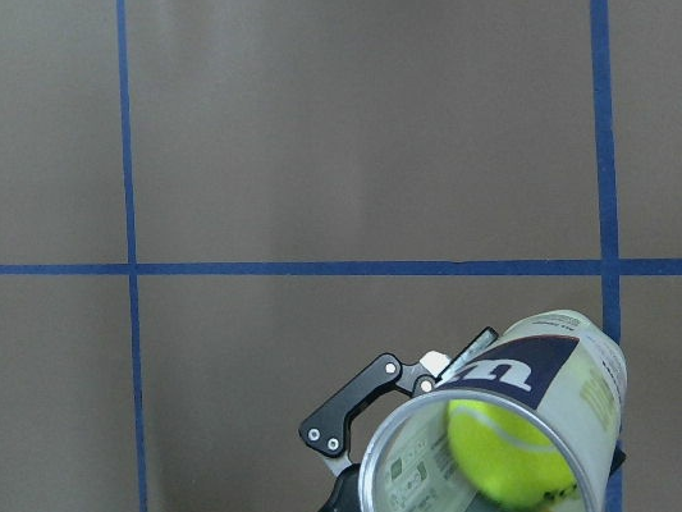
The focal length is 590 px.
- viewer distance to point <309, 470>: 0.463 m
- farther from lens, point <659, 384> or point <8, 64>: point <8, 64>
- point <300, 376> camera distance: 0.463 m
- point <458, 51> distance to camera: 0.390 m
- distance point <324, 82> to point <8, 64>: 0.373 m
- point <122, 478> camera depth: 0.563 m
